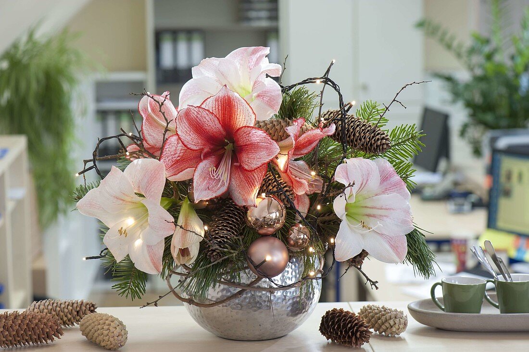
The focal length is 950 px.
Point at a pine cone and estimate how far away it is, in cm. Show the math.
Position in the image: (358, 133)
Opposite edges: (321, 115), (389, 148)
Size in the image = √((389 - 321)² + (148 - 115)²) = 76 px
Physical size ≈ 12.0 cm
Distance from the camera = focal length · physical size / size in the image = 950 · 12.0 / 76 = 150.0 cm
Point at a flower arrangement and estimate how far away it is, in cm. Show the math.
Position in the image: (252, 184)
Opposite edges: (74, 195), (413, 171)
Size in the image = √((413 - 74)² + (195 - 171)²) = 340 px
Physical size ≈ 53.4 cm
Distance from the camera = focal length · physical size / size in the image = 950 · 53.4 / 340 = 149.2 cm
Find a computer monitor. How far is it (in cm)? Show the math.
Position in the image: (433, 140)
Opposite edges: (429, 170), (437, 110)
Size in the image = √((437 - 429)² + (170 - 110)²) = 61 px
Physical size ≈ 30.4 cm
Distance from the camera = focal length · physical size / size in the image = 950 · 30.4 / 61 = 473.4 cm
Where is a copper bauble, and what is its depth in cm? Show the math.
Position in the image: (267, 257)
Opposite edges: (246, 255), (287, 258)
Size in the image = √((287 - 246)² + (258 - 255)²) = 41 px
Physical size ≈ 6.6 cm
Distance from the camera = focal length · physical size / size in the image = 950 · 6.6 / 41 = 152.9 cm
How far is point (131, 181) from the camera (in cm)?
146.2
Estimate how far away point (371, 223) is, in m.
1.497
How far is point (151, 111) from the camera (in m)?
1.555
